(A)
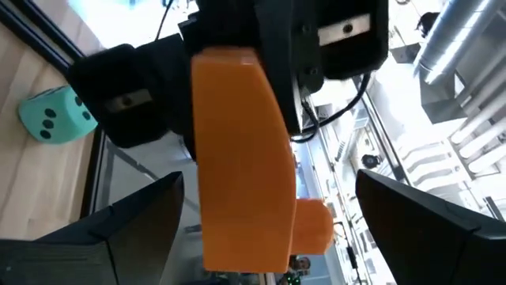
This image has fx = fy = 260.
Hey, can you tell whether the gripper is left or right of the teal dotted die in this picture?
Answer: Right
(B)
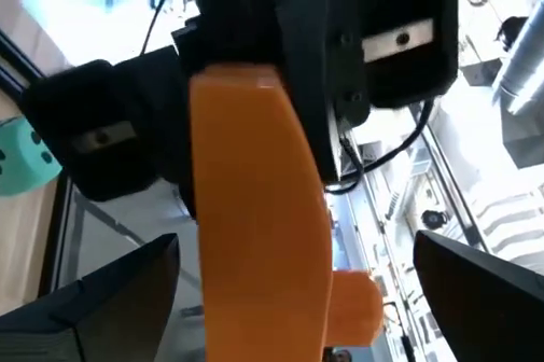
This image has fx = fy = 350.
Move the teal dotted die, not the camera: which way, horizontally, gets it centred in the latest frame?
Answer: Right
